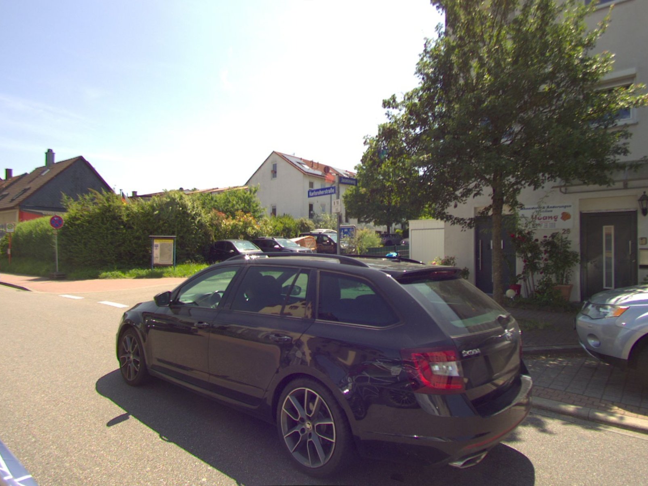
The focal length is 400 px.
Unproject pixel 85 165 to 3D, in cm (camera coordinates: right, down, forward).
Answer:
(-2152, -684, 3571)

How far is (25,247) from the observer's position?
2414cm

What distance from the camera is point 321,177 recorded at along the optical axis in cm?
5327

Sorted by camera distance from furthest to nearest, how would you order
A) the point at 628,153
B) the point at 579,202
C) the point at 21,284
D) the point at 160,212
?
the point at 160,212
the point at 21,284
the point at 579,202
the point at 628,153

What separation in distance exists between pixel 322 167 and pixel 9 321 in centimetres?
5387

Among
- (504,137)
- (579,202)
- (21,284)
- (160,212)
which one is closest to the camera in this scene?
(504,137)

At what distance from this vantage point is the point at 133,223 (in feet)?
64.2

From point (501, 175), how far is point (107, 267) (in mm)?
18186

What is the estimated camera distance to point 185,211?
67.8ft

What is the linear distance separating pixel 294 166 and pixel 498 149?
4674cm

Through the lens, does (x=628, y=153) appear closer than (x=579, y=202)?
Yes

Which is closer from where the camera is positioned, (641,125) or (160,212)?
(641,125)

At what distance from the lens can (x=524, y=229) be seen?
10.1m

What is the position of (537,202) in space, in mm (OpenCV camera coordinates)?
(5248, -961, 10124)

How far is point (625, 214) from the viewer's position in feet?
30.2

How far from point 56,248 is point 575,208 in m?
21.4

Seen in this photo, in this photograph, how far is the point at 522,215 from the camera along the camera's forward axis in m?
10.4

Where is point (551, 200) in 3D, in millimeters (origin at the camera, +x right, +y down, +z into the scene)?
(5523, -999, 10000)

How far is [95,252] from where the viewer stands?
19.0m

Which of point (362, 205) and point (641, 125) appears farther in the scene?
point (362, 205)

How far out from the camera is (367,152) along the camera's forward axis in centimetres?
834

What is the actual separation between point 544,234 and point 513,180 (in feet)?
13.6

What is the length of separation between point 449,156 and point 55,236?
19934 mm
